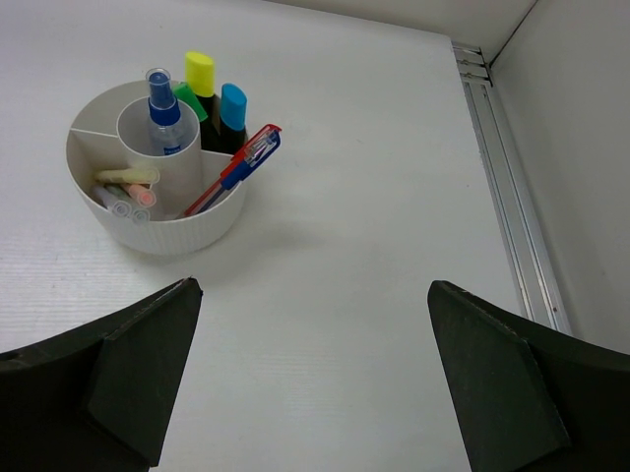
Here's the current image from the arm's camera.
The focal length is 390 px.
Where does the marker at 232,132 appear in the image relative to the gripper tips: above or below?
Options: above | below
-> above
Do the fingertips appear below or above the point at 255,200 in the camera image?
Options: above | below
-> below
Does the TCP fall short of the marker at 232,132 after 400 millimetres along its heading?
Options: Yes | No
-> No
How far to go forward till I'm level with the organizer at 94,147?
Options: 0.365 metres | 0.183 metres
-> 0.183 metres
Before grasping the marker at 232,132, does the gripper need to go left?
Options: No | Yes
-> Yes
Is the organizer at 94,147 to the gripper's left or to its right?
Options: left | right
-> left
